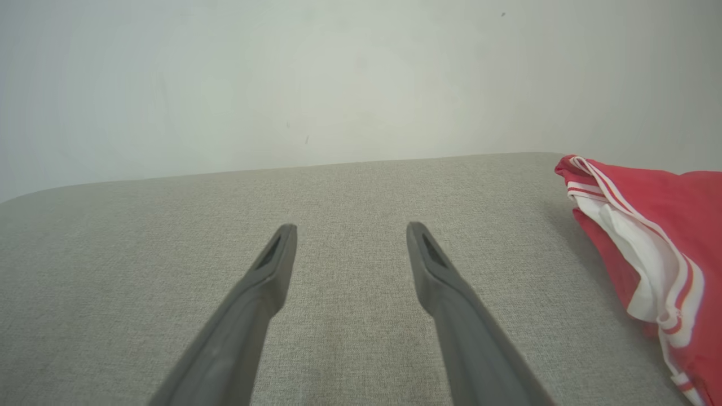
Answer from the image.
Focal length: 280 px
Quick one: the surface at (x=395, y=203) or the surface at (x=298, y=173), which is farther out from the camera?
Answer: The surface at (x=298, y=173)
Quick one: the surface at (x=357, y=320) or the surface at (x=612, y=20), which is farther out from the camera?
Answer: The surface at (x=612, y=20)
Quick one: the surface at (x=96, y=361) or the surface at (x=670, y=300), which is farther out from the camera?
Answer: The surface at (x=96, y=361)
